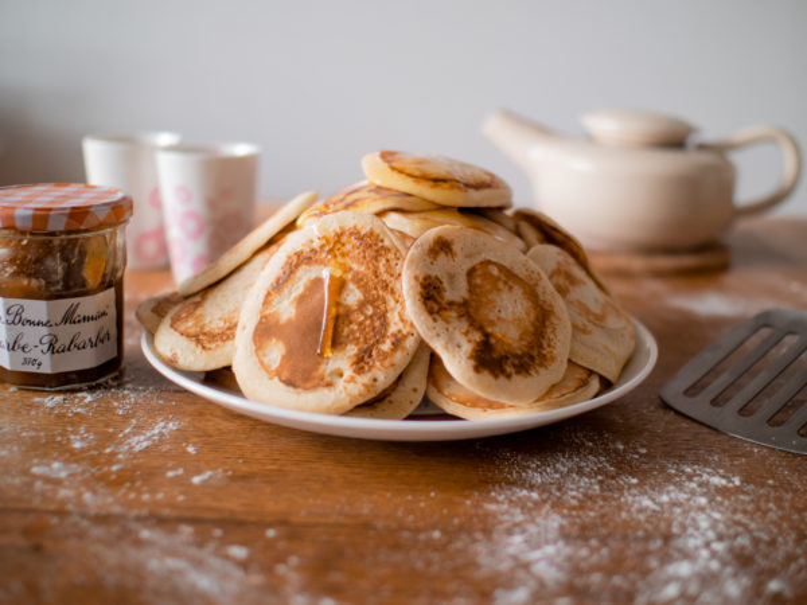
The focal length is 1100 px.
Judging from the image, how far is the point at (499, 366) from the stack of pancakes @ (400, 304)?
2.2 inches.
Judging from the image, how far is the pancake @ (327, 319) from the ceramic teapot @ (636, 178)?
15.8 inches.
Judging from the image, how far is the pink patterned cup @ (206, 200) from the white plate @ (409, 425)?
12.5 inches.
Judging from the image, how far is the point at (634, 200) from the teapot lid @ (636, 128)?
2.3 inches.
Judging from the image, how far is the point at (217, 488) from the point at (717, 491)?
9.1 inches.
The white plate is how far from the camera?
19.3 inches.
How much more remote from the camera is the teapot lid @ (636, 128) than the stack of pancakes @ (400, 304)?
13.3 inches.
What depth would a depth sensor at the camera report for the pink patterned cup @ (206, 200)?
29.5 inches.
